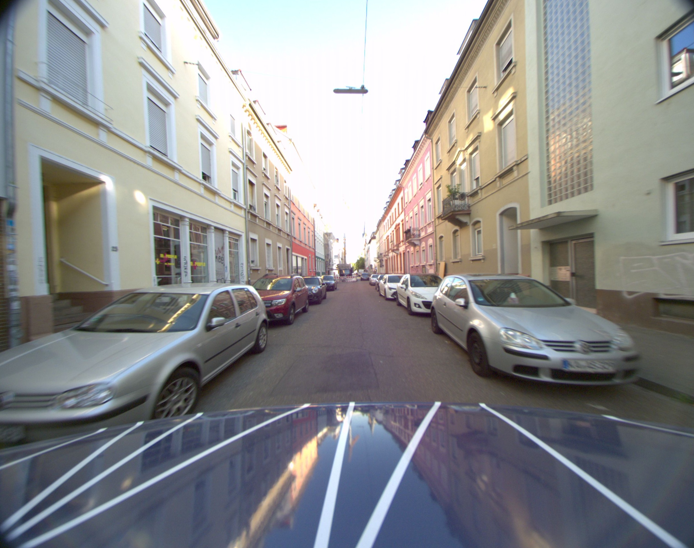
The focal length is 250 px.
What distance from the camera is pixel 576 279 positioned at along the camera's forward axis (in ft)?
22.6

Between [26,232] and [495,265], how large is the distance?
533 inches

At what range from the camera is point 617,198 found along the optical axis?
556 centimetres

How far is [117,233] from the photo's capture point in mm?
6549

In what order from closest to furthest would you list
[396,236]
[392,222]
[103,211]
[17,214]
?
[17,214] < [103,211] < [396,236] < [392,222]

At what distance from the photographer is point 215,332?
3428mm

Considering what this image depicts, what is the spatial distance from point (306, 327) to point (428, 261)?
15161mm

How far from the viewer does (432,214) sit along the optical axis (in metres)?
19.2

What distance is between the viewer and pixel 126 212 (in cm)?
685

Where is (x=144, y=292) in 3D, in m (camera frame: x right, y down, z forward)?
(-5.70, 0.53, 7.30)

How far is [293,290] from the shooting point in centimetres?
866

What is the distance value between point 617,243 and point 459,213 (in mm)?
7411

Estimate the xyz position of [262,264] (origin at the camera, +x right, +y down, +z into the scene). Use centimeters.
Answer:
(-539, -62, 1634)

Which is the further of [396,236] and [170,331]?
[396,236]

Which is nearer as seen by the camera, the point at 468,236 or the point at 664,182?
the point at 664,182

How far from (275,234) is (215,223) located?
26.0 feet

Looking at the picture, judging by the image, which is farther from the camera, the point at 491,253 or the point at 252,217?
the point at 252,217

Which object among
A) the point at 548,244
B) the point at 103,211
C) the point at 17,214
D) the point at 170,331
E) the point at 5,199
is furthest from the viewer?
the point at 548,244

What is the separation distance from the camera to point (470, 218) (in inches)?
503

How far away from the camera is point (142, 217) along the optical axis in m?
7.34

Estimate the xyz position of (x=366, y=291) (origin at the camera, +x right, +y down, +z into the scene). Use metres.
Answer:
(1.73, 1.52, 21.83)

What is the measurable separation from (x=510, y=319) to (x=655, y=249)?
4.06m

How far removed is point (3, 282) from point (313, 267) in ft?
104
